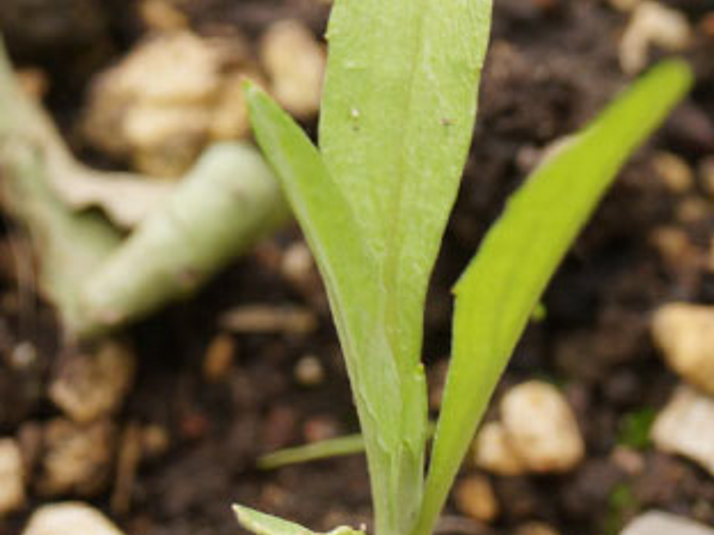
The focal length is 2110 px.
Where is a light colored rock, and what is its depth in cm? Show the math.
Position in the image: (168, 101)
Opposite edges: (88, 140), (248, 62)
Size in pixels = sqrt((248 - 88)^2 + (140 - 62)^2) = 178 px
True size: about 2.1 cm
Depth = focal length * true size / size in pixels = 2110 * 2.1 / 178 = 24.9 cm
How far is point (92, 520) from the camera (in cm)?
21.7
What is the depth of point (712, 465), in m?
0.216
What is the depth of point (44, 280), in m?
0.231
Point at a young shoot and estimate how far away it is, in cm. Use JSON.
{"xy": [419, 181], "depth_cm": 17.9}
